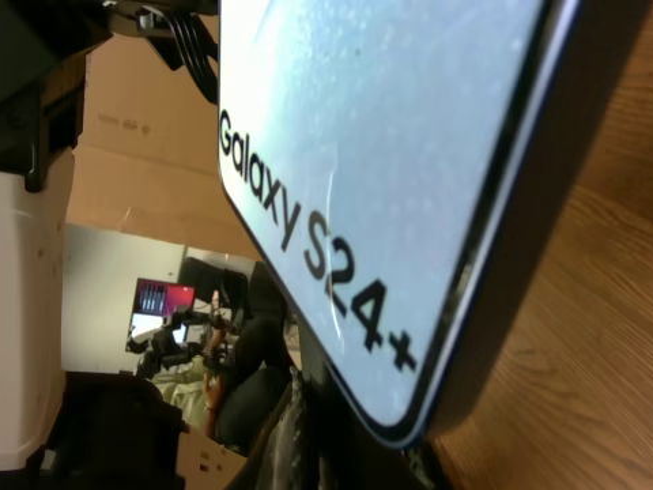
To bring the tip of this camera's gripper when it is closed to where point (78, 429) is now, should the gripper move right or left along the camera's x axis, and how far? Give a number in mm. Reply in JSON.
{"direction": "left", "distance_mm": 161}

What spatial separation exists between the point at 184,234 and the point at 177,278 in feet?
10.603

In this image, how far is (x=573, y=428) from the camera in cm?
38.2

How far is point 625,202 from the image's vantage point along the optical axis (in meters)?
0.375

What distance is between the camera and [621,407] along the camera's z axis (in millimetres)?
345

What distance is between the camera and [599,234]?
394 millimetres

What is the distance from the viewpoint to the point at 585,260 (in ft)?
1.320

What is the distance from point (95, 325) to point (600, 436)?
156.40 inches

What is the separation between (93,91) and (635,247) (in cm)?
79.8

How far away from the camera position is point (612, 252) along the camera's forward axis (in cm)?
37.7

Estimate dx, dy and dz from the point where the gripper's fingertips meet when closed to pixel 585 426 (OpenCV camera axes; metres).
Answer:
(0.220, 0.122, 0.276)

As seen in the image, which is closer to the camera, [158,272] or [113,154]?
[113,154]

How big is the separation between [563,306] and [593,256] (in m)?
0.055

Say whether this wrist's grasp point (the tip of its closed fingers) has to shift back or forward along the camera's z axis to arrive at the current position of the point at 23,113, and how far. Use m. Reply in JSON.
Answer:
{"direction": "forward", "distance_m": 0.076}

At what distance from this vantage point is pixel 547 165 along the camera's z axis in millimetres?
32

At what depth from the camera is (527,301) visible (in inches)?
18.11

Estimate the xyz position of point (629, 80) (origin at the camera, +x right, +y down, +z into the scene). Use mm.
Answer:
(279, -151, 395)

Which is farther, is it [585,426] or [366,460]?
[585,426]

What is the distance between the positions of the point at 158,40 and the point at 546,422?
437mm

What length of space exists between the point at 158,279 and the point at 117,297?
348 mm

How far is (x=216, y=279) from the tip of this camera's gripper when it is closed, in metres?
4.036

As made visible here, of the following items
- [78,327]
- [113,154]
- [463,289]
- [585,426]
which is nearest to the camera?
[463,289]

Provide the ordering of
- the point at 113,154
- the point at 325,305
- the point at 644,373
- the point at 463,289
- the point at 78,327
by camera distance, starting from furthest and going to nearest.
the point at 78,327 → the point at 113,154 → the point at 644,373 → the point at 325,305 → the point at 463,289

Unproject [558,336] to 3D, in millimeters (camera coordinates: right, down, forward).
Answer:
(222, 88, 414)

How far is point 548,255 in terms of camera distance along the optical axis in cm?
44.4

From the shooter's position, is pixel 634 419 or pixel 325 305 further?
pixel 634 419

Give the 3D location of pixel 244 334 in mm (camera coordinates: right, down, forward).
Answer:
(-454, 493, 2463)
